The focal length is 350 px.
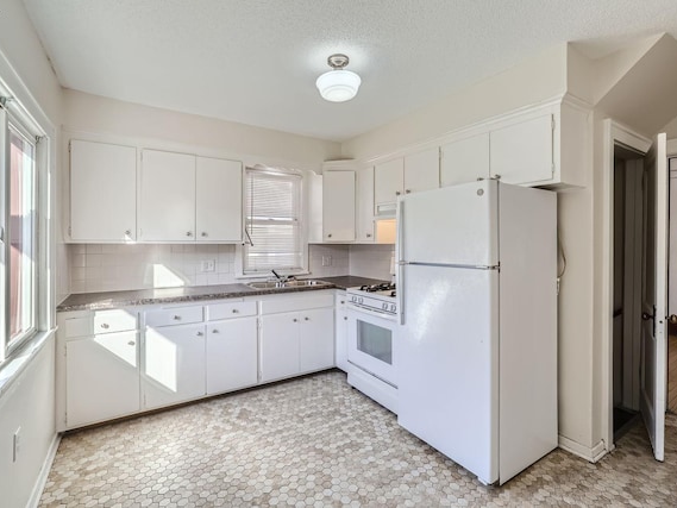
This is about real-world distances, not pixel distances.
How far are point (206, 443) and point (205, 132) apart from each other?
8.66 feet

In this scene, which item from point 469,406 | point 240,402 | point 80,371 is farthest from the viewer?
point 240,402

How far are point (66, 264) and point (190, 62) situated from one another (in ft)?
6.22

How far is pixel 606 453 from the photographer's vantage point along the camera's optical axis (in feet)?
7.61

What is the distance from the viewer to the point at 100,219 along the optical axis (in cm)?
279

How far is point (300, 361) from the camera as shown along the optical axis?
3.44m

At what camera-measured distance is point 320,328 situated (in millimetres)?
3554

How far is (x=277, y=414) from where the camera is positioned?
2786 millimetres

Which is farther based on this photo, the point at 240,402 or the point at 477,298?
the point at 240,402

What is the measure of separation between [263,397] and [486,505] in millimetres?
1886

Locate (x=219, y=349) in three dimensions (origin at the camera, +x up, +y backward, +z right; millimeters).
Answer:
(-824, -3010, -1033)

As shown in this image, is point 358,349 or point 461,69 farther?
point 358,349

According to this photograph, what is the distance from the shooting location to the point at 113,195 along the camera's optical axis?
284 cm

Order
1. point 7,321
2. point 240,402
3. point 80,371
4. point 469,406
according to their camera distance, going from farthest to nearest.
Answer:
point 240,402
point 80,371
point 469,406
point 7,321

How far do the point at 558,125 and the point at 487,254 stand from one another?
943 millimetres

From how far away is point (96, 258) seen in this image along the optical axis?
3008 mm

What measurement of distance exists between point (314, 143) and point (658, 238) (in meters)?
3.13

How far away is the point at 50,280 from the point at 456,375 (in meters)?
2.64

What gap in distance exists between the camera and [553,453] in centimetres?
233

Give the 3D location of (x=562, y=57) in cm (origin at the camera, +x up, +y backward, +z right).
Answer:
(118, -212, 134)

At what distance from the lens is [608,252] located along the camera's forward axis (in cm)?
232

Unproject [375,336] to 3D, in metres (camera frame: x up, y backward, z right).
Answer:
(-0.71, -3.04, 0.32)

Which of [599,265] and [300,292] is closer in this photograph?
[599,265]
